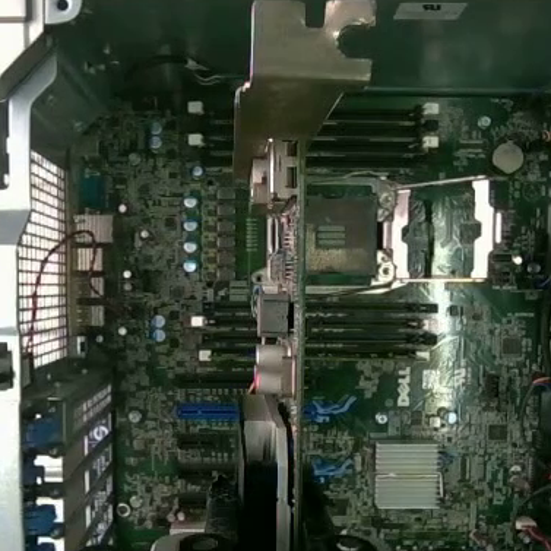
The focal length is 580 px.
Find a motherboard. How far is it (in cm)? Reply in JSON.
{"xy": [414, 263], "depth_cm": 37.5}
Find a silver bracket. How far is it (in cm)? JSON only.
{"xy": [301, 73], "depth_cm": 11.5}
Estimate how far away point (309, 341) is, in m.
0.38
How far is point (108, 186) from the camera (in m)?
0.38
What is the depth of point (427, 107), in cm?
35.4
